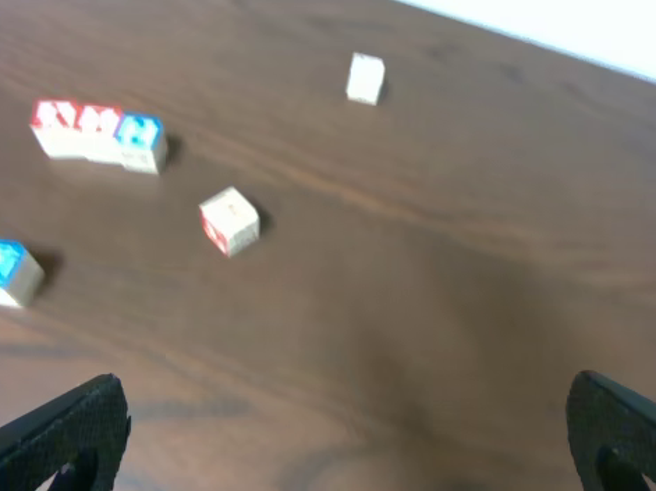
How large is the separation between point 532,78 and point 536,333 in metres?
0.334

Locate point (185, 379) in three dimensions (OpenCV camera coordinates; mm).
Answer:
(-91, 86, 294)

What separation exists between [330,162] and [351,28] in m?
0.217

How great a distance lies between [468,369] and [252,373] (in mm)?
153

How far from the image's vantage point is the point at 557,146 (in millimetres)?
468

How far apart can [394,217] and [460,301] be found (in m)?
0.089

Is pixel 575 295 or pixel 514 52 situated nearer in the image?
pixel 575 295

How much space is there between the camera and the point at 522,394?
319mm

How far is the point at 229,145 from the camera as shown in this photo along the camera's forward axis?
404 mm

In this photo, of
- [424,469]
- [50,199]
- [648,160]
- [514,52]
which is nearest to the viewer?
[424,469]

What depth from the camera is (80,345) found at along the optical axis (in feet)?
0.969

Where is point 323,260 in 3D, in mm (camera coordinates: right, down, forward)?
(-3, 12, 354)

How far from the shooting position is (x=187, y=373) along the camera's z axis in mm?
295

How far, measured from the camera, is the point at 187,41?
472mm

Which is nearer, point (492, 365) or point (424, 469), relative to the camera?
point (424, 469)

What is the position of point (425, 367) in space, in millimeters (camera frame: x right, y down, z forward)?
(70, 87, 320)

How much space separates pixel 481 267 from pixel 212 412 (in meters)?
0.234

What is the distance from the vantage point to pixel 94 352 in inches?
11.59

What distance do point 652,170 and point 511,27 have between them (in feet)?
0.826

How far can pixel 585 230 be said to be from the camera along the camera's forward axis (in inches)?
16.18

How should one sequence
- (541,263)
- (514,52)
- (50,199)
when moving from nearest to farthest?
(50,199) → (541,263) → (514,52)

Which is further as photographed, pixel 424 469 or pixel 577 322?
pixel 577 322

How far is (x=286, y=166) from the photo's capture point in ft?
1.315
